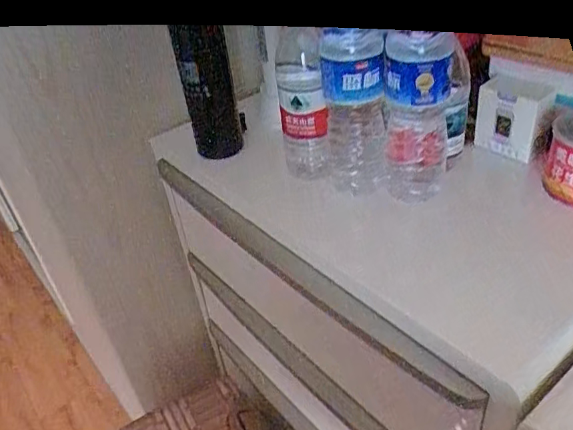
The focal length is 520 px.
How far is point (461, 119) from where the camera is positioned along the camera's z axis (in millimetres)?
539

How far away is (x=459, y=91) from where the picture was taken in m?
0.502

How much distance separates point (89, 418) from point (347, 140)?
56.46 inches

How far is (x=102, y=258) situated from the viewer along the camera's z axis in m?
0.986

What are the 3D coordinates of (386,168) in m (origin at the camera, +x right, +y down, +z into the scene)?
(0.103, -0.048, 0.532)

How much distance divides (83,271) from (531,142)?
2.781 feet

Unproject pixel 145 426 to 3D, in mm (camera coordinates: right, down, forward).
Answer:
(-233, 349, 855)

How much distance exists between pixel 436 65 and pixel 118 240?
2.203 ft

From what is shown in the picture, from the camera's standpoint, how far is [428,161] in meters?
0.516

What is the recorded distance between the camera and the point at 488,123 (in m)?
0.585

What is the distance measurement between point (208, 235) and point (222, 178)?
9.2 centimetres

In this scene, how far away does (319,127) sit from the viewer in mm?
537

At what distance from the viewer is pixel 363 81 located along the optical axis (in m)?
0.466

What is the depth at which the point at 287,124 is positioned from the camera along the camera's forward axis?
550 millimetres

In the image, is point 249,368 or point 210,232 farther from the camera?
point 249,368

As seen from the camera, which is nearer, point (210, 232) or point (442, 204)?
point (442, 204)

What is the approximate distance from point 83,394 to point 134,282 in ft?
2.498

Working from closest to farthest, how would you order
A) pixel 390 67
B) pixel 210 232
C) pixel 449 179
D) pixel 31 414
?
pixel 390 67 < pixel 449 179 < pixel 210 232 < pixel 31 414

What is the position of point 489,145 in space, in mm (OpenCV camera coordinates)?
(233, -80, 592)

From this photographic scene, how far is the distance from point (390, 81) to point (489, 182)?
0.650ft

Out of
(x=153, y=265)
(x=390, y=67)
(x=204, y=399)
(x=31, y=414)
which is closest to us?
(x=390, y=67)

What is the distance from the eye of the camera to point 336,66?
45.0 centimetres

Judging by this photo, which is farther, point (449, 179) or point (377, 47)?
point (449, 179)
